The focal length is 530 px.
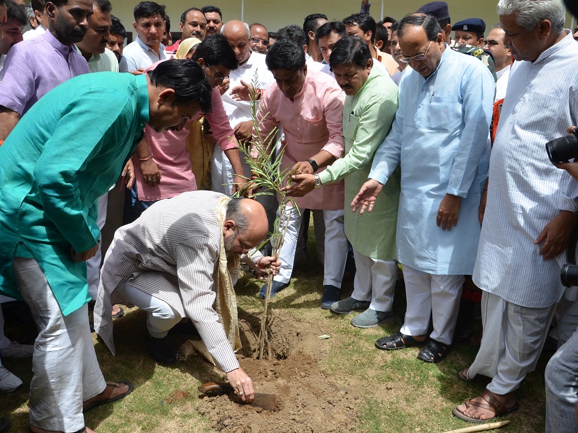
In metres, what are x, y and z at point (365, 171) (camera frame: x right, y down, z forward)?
(0.58, -0.34, 4.04)

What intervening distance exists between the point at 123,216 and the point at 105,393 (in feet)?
6.44

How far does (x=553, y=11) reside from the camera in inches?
102

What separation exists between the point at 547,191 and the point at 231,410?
6.94 ft

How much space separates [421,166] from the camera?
139 inches

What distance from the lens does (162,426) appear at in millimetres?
2985

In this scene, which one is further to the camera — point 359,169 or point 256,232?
point 359,169

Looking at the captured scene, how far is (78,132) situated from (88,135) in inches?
1.6

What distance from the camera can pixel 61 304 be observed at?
2597mm

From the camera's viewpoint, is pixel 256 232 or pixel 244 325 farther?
pixel 244 325

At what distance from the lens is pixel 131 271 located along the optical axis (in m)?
3.44

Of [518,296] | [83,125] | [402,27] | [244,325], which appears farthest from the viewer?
[244,325]

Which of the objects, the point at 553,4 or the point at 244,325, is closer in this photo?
the point at 553,4

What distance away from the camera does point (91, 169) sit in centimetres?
262

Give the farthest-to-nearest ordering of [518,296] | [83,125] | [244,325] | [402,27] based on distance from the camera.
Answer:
[244,325]
[402,27]
[518,296]
[83,125]

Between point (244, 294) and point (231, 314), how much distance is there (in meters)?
1.24

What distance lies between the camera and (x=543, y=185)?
2742 millimetres

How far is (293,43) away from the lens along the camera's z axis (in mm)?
4059

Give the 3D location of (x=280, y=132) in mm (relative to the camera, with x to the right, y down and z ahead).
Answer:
(-77, -782, 4904)

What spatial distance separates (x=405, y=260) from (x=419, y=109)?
1.05 meters

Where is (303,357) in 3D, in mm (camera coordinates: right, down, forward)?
(103, 974, 3653)

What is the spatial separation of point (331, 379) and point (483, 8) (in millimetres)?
13152

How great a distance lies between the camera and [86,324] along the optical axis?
2779mm
